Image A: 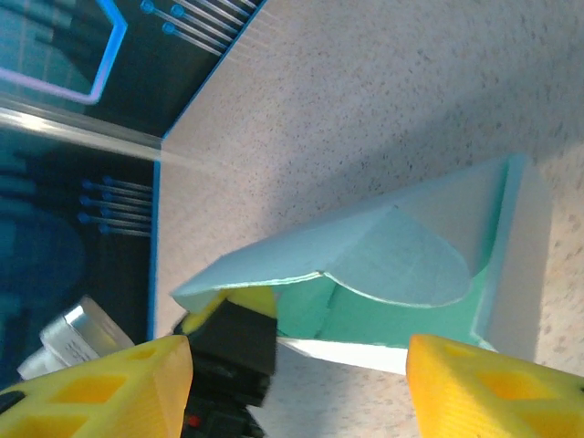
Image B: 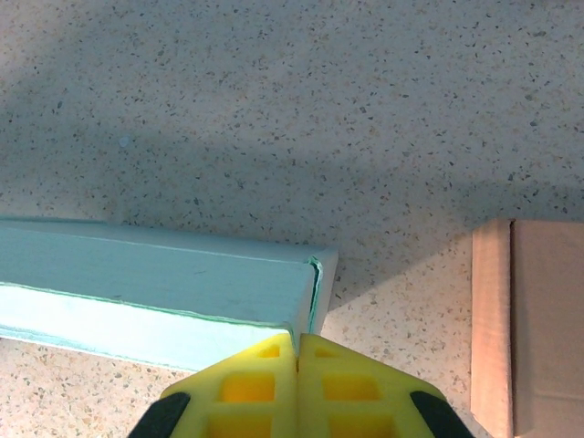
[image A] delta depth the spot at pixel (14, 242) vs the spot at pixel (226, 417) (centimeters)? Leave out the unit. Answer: 44.1
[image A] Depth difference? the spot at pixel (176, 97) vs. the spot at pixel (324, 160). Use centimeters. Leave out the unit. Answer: 36.3
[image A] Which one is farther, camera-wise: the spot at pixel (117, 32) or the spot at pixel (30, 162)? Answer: spot at pixel (30, 162)
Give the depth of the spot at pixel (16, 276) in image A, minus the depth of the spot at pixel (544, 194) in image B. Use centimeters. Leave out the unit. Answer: 40.4
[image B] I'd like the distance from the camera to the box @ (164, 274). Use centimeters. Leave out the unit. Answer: 11.8
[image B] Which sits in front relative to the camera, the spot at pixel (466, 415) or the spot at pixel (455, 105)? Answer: spot at pixel (466, 415)
